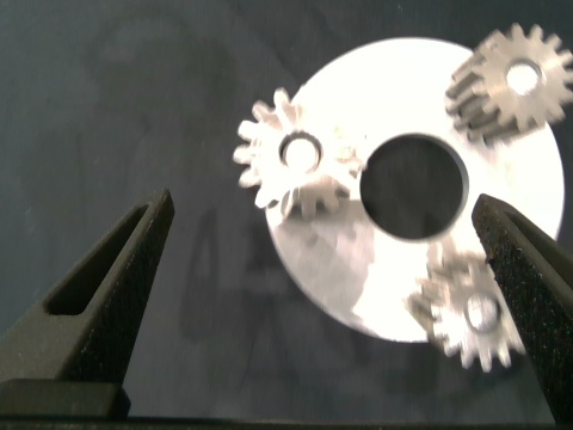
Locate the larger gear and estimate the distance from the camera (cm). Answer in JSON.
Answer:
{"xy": [294, 155], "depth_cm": 14.7}

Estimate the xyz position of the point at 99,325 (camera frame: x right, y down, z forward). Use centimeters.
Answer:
(-3.7, 2.2, 7.6)

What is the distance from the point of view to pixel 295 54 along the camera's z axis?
18.6cm

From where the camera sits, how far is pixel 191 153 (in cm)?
18.6

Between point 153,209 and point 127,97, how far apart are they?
4.03 inches

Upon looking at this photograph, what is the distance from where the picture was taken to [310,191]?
14.8 cm

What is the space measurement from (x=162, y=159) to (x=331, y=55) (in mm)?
95

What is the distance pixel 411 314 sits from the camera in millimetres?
167

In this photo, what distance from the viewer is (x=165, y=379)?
0.601 feet

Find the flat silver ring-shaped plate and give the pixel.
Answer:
(523, 174)

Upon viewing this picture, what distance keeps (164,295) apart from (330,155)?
10.3cm

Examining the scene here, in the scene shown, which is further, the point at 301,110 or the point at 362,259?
the point at 362,259

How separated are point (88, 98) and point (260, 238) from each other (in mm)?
107

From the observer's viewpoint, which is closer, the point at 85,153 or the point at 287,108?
the point at 287,108

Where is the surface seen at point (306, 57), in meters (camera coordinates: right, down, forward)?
(0.010, -0.076, 0.186)

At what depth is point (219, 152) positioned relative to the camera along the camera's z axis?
186 mm

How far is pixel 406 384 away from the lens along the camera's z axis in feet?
0.60

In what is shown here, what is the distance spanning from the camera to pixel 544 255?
9.7 centimetres
